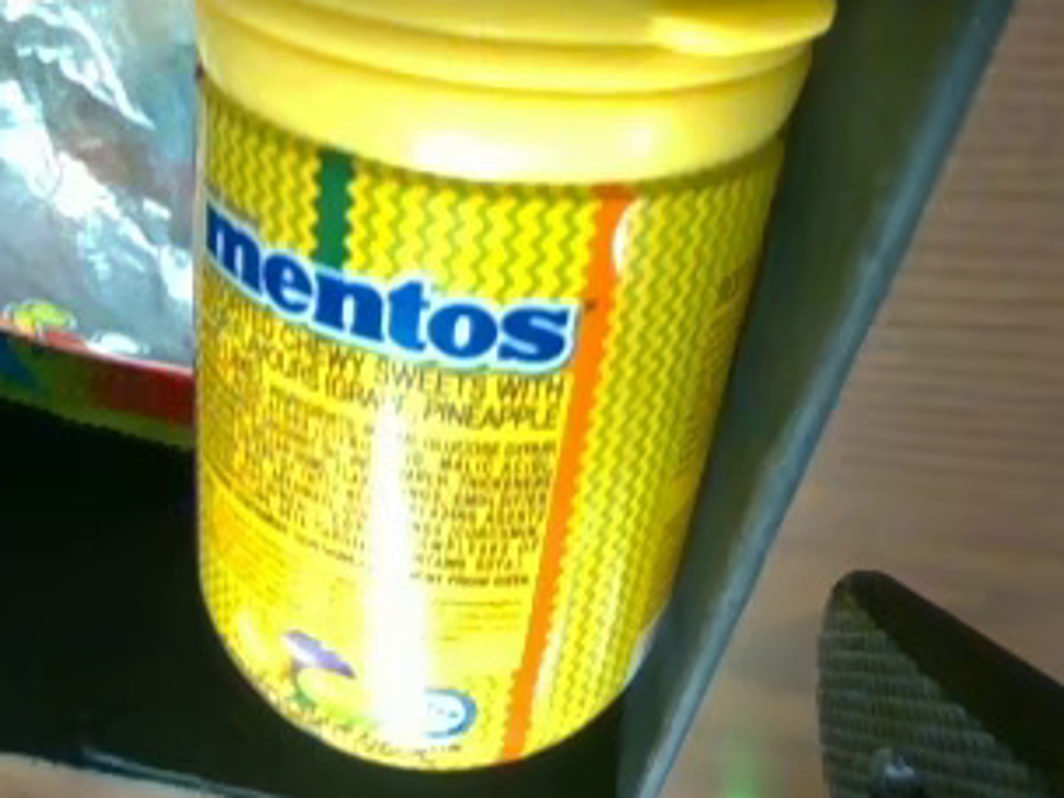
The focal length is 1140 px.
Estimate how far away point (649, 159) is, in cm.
8.4
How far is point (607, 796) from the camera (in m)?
0.159
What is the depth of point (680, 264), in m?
0.091
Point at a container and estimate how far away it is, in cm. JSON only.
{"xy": [512, 22], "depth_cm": 7.9}
